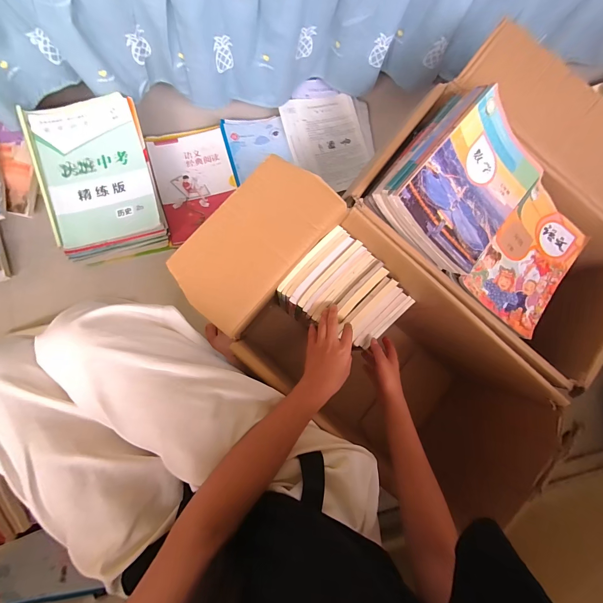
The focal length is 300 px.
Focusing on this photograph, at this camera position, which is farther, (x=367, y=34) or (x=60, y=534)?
(x=367, y=34)

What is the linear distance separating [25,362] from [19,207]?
551 mm

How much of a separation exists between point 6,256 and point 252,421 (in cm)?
73.9

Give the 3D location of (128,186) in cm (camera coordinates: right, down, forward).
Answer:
(-36.4, -24.3, 62.3)

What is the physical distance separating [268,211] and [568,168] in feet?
1.931

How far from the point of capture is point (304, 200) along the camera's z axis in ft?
1.523

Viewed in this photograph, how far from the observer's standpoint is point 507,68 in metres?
0.545

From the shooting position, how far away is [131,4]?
51.5 cm

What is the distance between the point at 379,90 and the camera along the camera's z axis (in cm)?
86.3

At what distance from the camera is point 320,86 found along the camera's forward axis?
0.825 m

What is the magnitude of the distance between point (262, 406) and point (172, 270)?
0.234m

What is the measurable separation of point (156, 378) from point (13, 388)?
14.8 centimetres

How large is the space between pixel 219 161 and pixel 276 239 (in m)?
0.424

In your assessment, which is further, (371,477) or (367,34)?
(367,34)

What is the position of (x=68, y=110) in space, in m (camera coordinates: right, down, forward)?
(-0.491, -0.403, 0.624)

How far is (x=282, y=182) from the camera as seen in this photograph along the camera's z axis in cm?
45.6

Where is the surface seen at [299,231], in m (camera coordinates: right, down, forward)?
(-0.003, -0.110, 0.466)

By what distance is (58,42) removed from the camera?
0.539m

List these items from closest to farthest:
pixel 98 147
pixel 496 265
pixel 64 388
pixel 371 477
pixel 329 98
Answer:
pixel 64 388, pixel 371 477, pixel 496 265, pixel 98 147, pixel 329 98

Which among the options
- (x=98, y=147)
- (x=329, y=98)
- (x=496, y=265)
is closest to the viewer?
(x=496, y=265)

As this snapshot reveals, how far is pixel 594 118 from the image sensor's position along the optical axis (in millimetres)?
545

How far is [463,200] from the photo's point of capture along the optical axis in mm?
508

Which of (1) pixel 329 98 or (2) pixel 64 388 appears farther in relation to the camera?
(1) pixel 329 98
